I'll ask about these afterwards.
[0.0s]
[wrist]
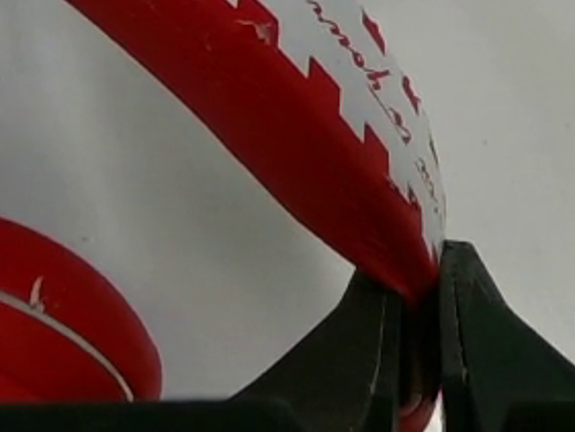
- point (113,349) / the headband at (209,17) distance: 5.1 in.
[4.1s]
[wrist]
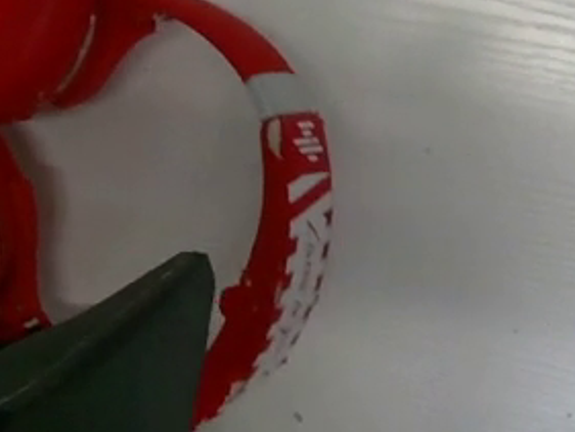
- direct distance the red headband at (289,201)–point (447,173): 3.7 in.
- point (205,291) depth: 5.9 in.
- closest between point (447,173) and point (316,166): Point (316,166).
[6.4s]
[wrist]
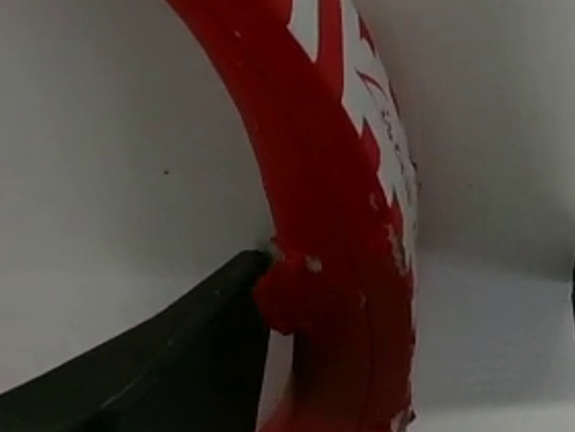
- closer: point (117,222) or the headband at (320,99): The headband at (320,99).
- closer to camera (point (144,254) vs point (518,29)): Point (518,29).
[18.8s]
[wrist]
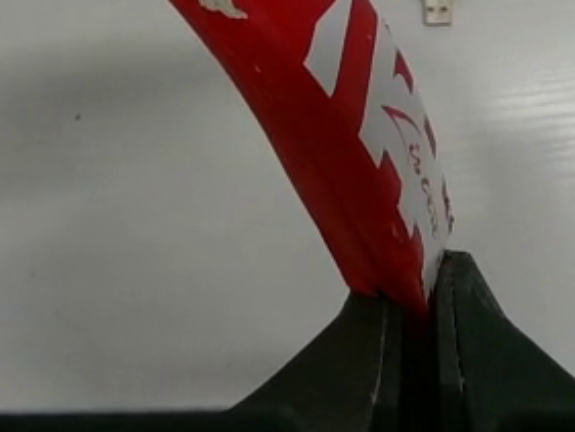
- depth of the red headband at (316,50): 4.0 in.
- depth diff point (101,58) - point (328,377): 11.7 in.
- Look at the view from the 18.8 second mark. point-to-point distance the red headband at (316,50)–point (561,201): 10.1 in.
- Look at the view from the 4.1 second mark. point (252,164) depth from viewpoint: 13.5 in.
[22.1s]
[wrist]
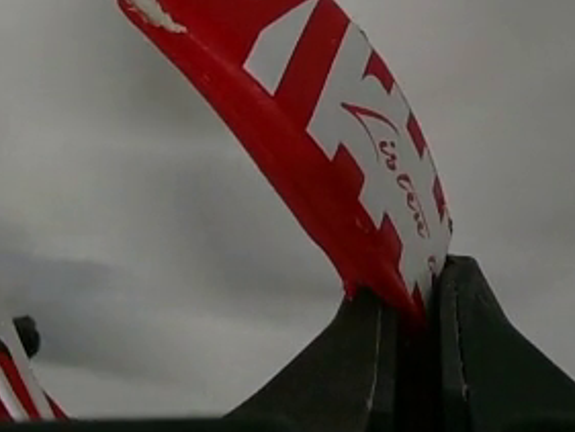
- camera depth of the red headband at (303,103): 4.1 in.
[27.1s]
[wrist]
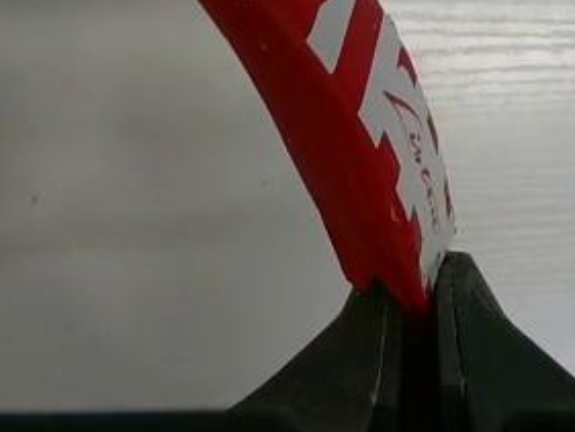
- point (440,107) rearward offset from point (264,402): 8.1 in.
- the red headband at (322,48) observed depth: 4.1 in.
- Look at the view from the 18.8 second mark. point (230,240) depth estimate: 14.7 in.
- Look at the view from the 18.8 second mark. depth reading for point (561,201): 13.0 in.
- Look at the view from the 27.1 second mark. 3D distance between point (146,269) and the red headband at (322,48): 8.4 in.
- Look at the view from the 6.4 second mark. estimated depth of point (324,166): 4.1 in.
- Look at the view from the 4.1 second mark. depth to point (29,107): 11.8 in.
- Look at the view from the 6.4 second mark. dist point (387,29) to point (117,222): 2.4 in.
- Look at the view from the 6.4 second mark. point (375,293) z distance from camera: 4.5 in.
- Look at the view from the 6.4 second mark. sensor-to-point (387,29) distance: 4.9 in.
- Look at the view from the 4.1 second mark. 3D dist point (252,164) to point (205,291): 7.8 in.
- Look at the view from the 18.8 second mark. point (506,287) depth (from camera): 13.4 in.
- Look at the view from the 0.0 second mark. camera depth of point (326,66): 4.0 in.
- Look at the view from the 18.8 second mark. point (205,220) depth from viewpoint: 14.8 in.
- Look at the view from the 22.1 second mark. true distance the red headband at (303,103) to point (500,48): 7.4 in.
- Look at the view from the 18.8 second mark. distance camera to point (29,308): 15.9 in.
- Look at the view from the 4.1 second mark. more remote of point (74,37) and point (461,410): Point (461,410).
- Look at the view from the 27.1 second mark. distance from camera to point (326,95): 4.1 in.
